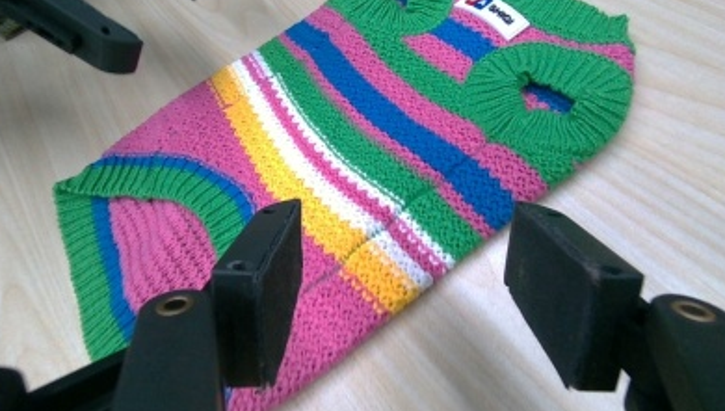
Prompt: Is the point at (369, 123) farther from the camera than the point at (240, 283)?
Response: yes

Prompt: I'd like the distance from the camera to the point at (402, 47). Give it in metres. A rough figure will do.
Response: About 0.20 m from the camera.

Prompt: Could you estimate how far the point at (153, 127) is from the camera, in metres? A rough figure will do.
Response: That's 0.21 m.

Prompt: Tell me how far into the scene the point at (506, 136) sits, measured from the camera. Give it in metres. A rough figure will do.
Response: Estimated at 0.16 m.

